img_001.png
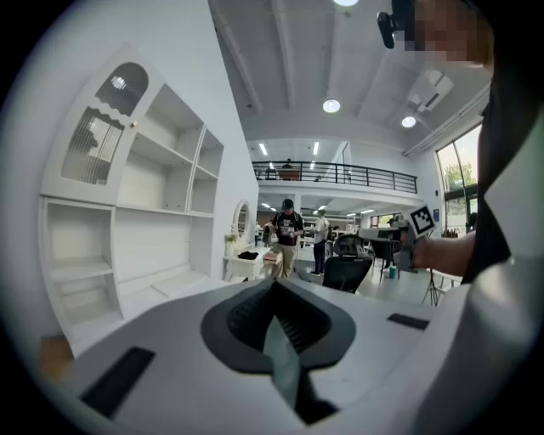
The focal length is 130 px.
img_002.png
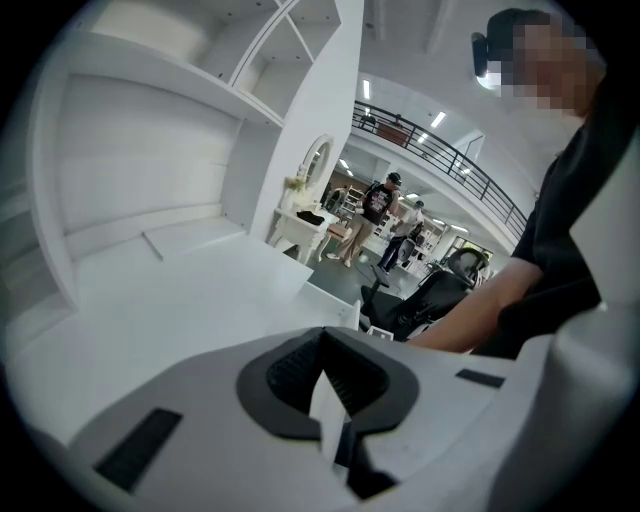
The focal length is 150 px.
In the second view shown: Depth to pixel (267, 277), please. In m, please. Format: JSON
{"result_m": 0.51}

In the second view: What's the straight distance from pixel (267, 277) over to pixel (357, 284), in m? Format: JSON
{"result_m": 2.07}

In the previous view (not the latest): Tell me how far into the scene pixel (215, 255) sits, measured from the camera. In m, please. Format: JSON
{"result_m": 1.41}

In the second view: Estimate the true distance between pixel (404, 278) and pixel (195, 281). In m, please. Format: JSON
{"result_m": 4.28}

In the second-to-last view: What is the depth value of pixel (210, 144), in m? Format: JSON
{"result_m": 0.93}

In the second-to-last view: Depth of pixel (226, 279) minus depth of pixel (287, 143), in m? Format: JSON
{"result_m": -3.64}

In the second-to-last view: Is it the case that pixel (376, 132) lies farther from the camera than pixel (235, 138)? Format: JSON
{"result": true}

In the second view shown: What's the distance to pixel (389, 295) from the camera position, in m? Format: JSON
{"result_m": 1.35}

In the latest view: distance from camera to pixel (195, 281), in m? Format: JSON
{"result_m": 0.36}

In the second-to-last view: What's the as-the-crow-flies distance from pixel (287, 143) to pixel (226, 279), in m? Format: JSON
{"result_m": 5.67}

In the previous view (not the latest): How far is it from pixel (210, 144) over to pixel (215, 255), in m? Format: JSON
{"result_m": 1.18}

